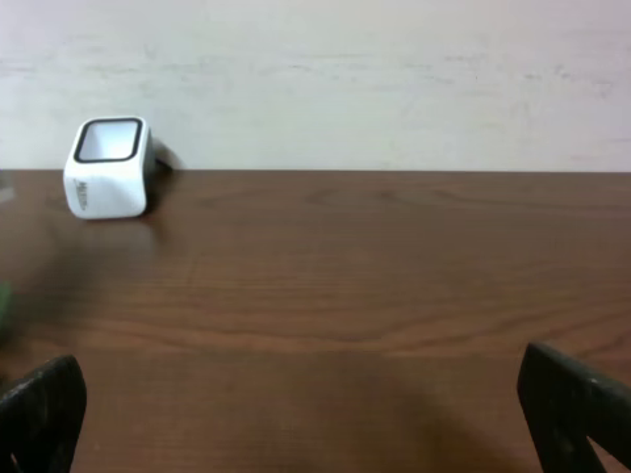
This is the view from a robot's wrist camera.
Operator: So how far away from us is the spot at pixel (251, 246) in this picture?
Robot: around 445 mm
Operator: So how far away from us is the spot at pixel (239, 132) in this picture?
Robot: around 582 mm
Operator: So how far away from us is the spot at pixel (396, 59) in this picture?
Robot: around 537 mm
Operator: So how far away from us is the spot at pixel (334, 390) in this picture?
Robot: around 292 mm
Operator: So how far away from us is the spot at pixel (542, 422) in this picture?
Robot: around 90 mm
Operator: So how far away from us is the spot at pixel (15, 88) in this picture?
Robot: around 546 mm
